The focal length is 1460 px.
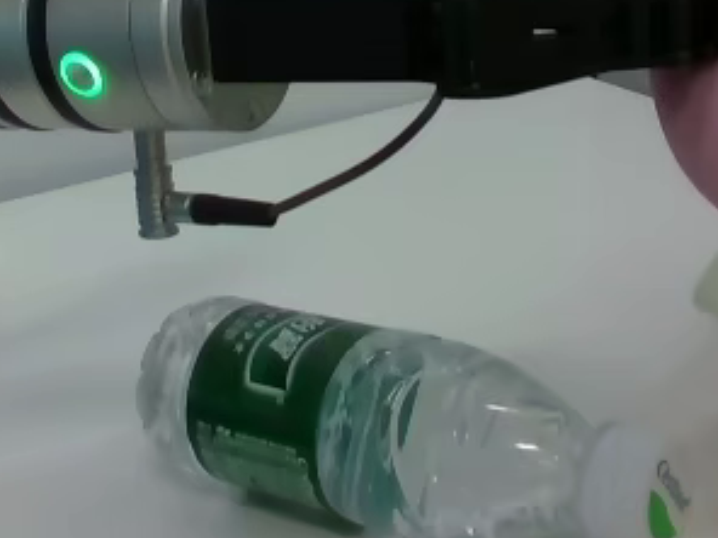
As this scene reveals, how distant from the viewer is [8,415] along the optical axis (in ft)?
1.85

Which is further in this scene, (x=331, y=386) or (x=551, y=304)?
(x=551, y=304)

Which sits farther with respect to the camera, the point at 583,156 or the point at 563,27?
the point at 583,156

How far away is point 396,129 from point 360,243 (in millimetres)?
186

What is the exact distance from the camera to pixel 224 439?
1.492ft

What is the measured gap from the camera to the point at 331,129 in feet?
2.88

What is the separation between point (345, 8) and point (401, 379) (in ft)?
0.44

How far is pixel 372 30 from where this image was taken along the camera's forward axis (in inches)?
12.81

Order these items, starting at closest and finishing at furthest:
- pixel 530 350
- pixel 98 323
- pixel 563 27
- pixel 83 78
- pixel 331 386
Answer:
pixel 563 27, pixel 83 78, pixel 331 386, pixel 530 350, pixel 98 323

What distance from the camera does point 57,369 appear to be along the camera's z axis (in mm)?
599

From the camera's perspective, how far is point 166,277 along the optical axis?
68.3 centimetres

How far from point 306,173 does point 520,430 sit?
40.8 centimetres

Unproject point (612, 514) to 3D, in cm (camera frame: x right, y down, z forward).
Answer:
(6.5, 6.3, 39.2)

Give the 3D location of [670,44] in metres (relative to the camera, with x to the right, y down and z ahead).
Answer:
(0.066, -0.048, 0.314)

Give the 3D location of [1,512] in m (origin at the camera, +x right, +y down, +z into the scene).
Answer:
(-0.120, 0.082, 0.494)

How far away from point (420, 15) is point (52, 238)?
472 mm

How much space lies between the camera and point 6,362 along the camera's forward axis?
2.014ft

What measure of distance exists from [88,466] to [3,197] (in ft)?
1.20

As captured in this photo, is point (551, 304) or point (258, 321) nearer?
point (258, 321)

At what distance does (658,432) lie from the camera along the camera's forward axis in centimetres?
49.4

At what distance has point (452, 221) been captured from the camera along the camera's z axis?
27.75 inches

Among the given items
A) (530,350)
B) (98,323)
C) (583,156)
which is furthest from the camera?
(583,156)

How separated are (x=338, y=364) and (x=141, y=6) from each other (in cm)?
13.6
